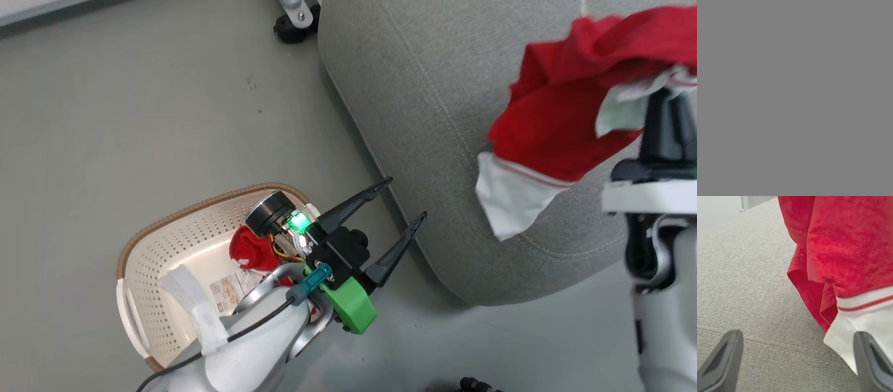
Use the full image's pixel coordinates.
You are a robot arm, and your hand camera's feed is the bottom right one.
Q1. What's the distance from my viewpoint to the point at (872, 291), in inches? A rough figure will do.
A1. approx. 9 in

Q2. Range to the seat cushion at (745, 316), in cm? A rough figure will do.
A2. approx. 32 cm

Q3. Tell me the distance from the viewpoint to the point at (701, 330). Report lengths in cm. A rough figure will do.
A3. approx. 32 cm

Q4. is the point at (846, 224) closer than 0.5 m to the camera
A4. yes

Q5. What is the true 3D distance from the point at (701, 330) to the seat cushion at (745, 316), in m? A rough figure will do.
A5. approx. 0.05 m

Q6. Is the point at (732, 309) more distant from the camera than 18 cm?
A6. yes

